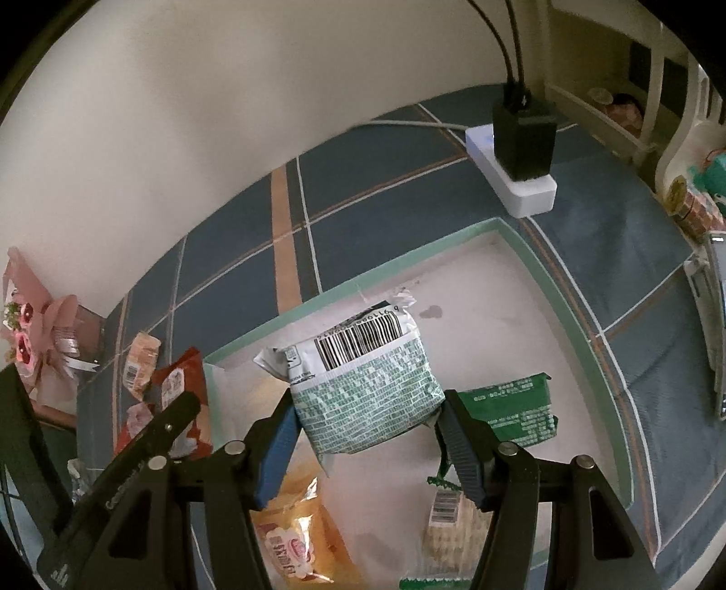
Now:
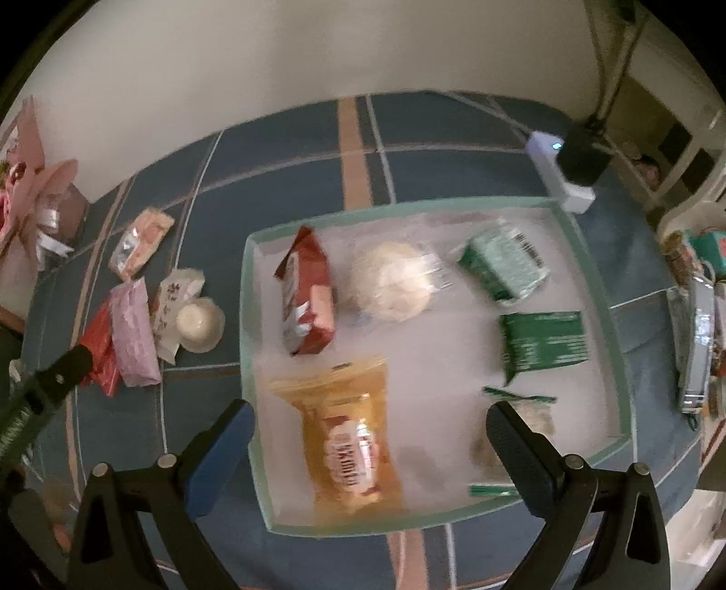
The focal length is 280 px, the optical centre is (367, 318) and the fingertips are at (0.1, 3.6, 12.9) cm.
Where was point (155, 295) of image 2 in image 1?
[159, 412]
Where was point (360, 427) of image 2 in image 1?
[289, 531]
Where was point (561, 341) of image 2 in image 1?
[513, 421]
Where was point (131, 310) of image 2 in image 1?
[141, 430]
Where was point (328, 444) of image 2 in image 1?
[266, 544]
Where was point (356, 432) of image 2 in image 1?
[286, 535]
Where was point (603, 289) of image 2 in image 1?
[585, 312]
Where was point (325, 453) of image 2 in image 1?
[267, 549]
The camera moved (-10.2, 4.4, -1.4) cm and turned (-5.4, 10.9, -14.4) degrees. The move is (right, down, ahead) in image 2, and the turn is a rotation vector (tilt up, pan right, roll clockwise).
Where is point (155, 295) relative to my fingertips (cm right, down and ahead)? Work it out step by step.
Match in image 1: (159, 412)
Lens distortion: too large to triangulate
Depth by eye ≈ 22.0 cm
Right of the camera ≈ -21.1 cm
Down from the camera ≈ -2.3 cm
From the fingertips = (right, down, depth) - fingertips = (-21.1, -2.3, 22.0) - (0.1, 3.6, 12.9) = (-21.2, -5.9, 9.1) cm
If I closed now, would that point be between the fingertips? no
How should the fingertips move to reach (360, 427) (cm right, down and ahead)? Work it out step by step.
Match in image 1: (289, 531)
Lens distortion: too large to triangulate
Depth by eye ≈ 14.5 cm
Right of the camera ≈ -0.4 cm
Down from the camera ≈ 6.0 cm
From the fingertips = (right, down, depth) - fingertips = (-0.4, 6.0, 14.5) - (0.1, 3.6, 12.9) = (-0.5, 2.4, 1.6) cm
If I closed now, would that point be between the fingertips? no
